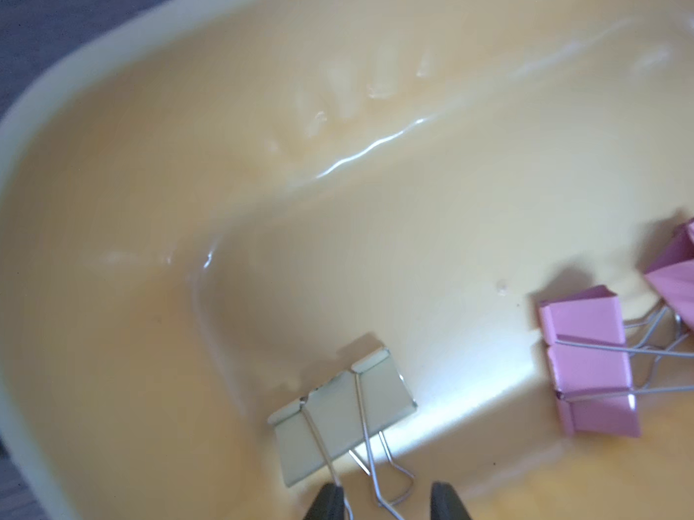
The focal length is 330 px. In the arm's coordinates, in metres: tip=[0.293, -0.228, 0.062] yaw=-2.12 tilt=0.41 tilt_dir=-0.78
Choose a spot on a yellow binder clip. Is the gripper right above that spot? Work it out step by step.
Yellow binder clip: at (344, 416)
Where the gripper would land: (375, 439)
Offset right in the image ≈ -0.011 m
Offset up in the image ≈ 0.007 m
Image right, in the arm's axes = (cos(yaw), sin(yaw)) = (cos(-2.12), sin(-2.12)) = (-0.522, -0.853)
Image up, in the arm's axes = (-sin(yaw), cos(yaw)) = (0.853, -0.522)
Move = offset right · image right + offset up · image up = -0.011 · (-0.522, -0.853) + 0.007 · (0.853, -0.522) = (0.012, 0.006) m
Target = tip + move = (0.293, -0.228) + (0.012, 0.006) = (0.305, -0.222) m
Distance to move = √(0.012² + 0.006²) = 0.013 m
Lined up (within 0.02 m)? 0.013 < 0.02, so yes
